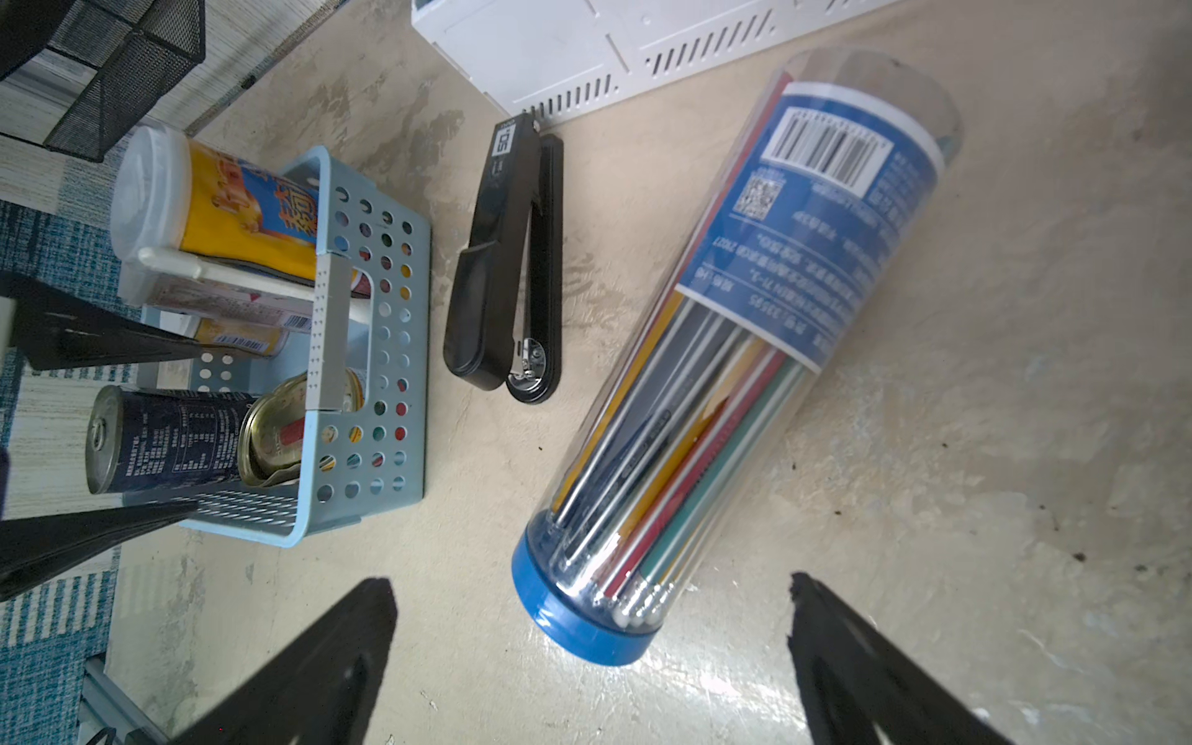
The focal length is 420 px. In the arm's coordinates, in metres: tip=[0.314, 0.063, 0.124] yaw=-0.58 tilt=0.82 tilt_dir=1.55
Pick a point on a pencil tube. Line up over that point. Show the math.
Pencil tube: at (846, 146)
Spot straight below the gripper: (679, 554)
Gap right in the image ≈ 0.062 m
Gap up in the image ≈ 0.116 m
Image right, in the arm's axes = (cos(yaw), sin(yaw)) = (cos(-0.58), sin(-0.58)) = (0.836, -0.548)
Image up, in the arm's axes = (-sin(yaw), cos(yaw)) = (0.548, 0.836)
Move = gap right × image right + gap up × image up = 0.062 × (0.836, -0.548) + 0.116 × (0.548, 0.836) = (0.115, 0.063) m
Target = tip + move = (0.314, 0.063) + (0.115, 0.063) = (0.429, 0.126) m
Length of the move = √(0.115² + 0.063²) = 0.131 m
Already lined up (within 0.02 m)? 0.131 ≥ 0.02, so no
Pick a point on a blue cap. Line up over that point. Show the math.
Blue cap: at (602, 645)
Spot straight below the gripper: (679, 554)
Gap right in the image ≈ -0.027 m
Gap up in the image ≈ -0.031 m
Image right, in the arm's axes = (cos(yaw), sin(yaw)) = (cos(-0.58), sin(-0.58)) = (0.836, -0.548)
Image up, in the arm's axes = (-sin(yaw), cos(yaw)) = (0.548, 0.836)
Move = gap right × image right + gap up × image up = -0.027 × (0.836, -0.548) + (-0.031) × (0.548, 0.836) = (-0.040, -0.011) m
Target = tip + move = (0.314, 0.063) + (-0.040, -0.011) = (0.274, 0.052) m
Length of the move = √((-0.040)² + (-0.011)²) = 0.041 m
Already lined up (within 0.02 m)? 0.041 ≥ 0.02, so no
